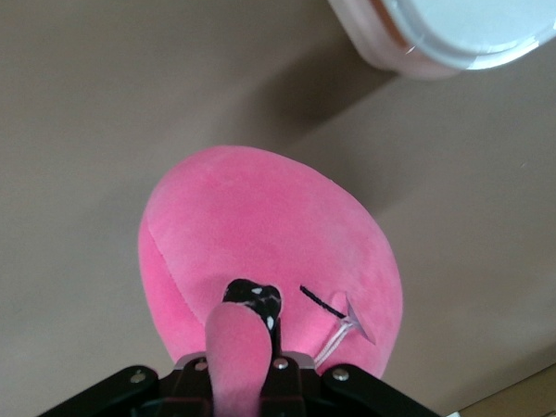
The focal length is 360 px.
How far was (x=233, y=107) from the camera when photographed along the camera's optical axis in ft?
1.394

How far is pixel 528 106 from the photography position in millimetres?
421

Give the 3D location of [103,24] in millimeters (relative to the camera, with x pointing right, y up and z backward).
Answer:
(-201, 212, -405)

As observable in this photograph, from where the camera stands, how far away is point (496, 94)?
1.374ft

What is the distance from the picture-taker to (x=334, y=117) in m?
0.426

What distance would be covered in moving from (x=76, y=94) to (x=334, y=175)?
12.80 inches

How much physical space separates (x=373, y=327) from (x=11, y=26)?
19.78 inches

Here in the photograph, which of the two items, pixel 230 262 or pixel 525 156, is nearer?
pixel 230 262

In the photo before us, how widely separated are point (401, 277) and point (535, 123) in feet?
0.801

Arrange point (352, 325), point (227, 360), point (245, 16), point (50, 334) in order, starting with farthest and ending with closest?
point (50, 334) → point (245, 16) → point (352, 325) → point (227, 360)

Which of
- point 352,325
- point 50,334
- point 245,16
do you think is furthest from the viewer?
point 50,334

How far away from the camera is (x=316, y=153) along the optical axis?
43.5 cm

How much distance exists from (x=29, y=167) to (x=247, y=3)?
1.091 ft

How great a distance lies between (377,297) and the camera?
0.162 m

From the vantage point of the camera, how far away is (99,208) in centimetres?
45.1

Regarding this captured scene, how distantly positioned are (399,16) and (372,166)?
0.631 ft

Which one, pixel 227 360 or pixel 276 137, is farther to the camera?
pixel 276 137

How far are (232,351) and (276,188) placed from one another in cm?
8.7

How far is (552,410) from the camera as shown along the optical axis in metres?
0.470

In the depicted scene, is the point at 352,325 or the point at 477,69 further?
the point at 477,69

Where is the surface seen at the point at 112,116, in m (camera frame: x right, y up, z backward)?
(-0.199, 0.111, -0.427)

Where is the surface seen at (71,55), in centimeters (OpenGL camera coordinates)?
(-24.1, 18.0, -41.2)

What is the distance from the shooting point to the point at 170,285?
17.2 centimetres
